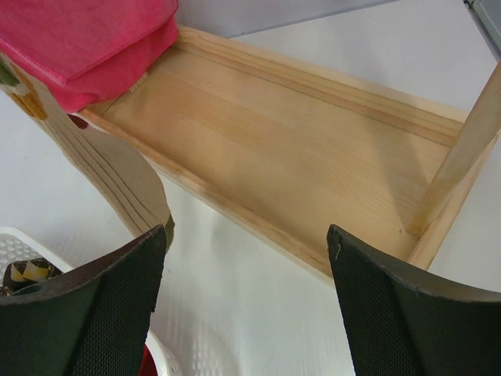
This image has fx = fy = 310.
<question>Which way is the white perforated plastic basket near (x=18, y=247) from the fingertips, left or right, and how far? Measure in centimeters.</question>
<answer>left 28.5 cm</answer>
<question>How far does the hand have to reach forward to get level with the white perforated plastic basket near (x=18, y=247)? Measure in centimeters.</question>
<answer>11.1 cm</answer>
